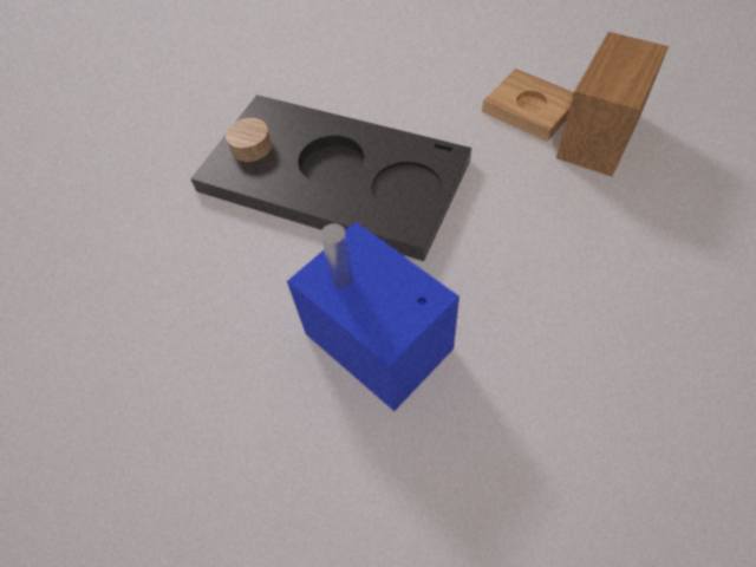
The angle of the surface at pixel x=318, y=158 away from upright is 89 deg.
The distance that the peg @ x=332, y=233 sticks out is 4.0 cm.
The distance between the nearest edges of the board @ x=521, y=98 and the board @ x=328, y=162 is 5.1 cm.
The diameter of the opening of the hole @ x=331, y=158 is 5.1 cm.
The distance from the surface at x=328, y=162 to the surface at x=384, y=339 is 20.1 cm.
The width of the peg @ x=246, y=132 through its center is 3.2 cm.
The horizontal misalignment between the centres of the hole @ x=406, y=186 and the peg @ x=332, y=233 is 11.5 cm.
